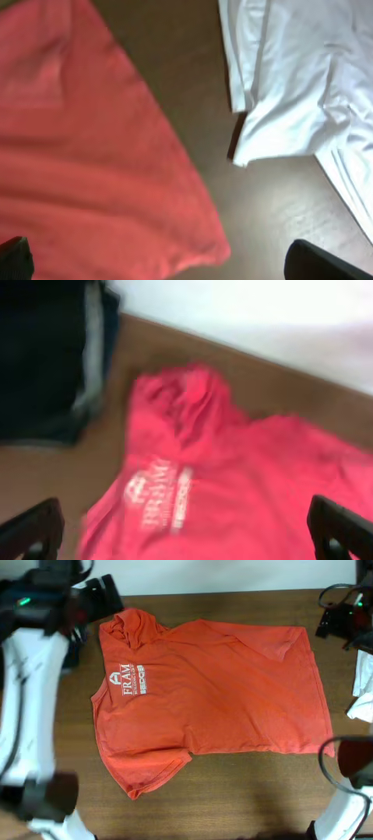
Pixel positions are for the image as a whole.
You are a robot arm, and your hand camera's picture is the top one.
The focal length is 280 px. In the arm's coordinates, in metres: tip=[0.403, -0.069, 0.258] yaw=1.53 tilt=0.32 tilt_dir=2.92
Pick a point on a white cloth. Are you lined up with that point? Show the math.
White cloth: at (330, 84)
Where the gripper would land: (148, 155)
Offset right in the image ≈ 0.230 m
Offset up in the image ≈ 0.090 m
Image right, in the arm's axes = (cos(yaw), sin(yaw)) = (cos(1.53), sin(1.53)) = (0.041, 0.999)
Image up, in the arm's axes = (-sin(yaw), cos(yaw)) = (-0.999, 0.041)
Move = offset right × image right + offset up × image up = 0.230 × (0.041, 0.999) + 0.090 × (-0.999, 0.041) = (-0.080, 0.233) m
Goal = tip + move = (0.403, -0.069) + (-0.080, 0.233) = (0.323, 0.164) m
Distance to move = √((-0.080)² + 0.233²) = 0.246 m
Lined up (within 0.02 m)? 0.246 ≥ 0.02, so no
